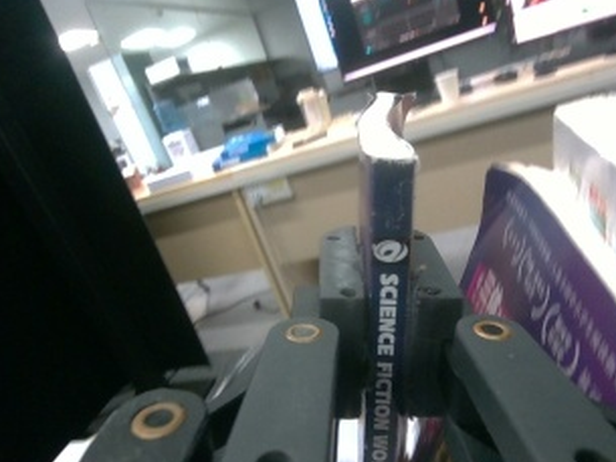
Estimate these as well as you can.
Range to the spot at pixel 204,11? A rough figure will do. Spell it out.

Four hundred forty-three centimetres

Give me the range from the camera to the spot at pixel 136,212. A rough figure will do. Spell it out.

One hundred thirty-nine centimetres

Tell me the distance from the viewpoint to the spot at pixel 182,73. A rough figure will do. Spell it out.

Four hundred sixty-six centimetres

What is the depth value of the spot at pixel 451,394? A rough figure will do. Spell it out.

Seven centimetres

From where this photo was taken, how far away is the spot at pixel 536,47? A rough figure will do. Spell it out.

One hundred fifty-two centimetres

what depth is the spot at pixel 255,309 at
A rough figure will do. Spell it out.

Two hundred thirteen centimetres

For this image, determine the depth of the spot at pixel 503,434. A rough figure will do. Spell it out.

Five centimetres

